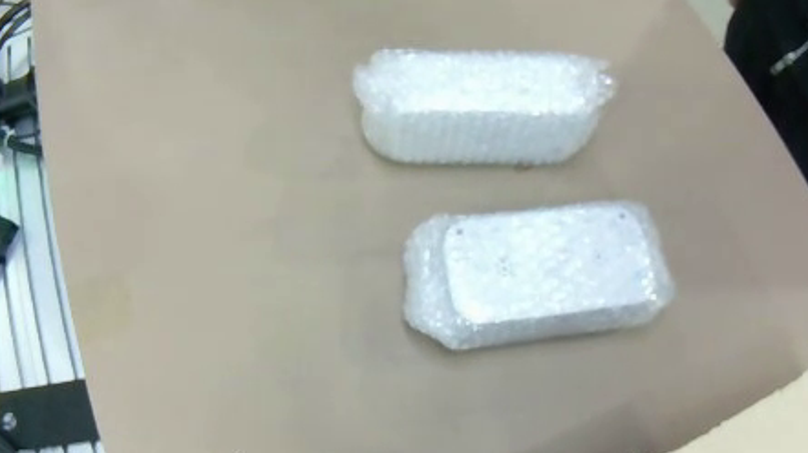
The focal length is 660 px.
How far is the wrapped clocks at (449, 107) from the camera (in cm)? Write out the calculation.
Physical span ≈ 16.6 cm
Edge pixels: (358, 106), (602, 109)
Apparent span = √((602 − 358)² + (109 − 106)²) = 244 px
Depth = focal length × physical span / apparent span = 660 × 16.6 / 244 = 44.9 cm
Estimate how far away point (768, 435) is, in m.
0.304
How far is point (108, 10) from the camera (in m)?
0.543
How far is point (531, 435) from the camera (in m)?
0.428
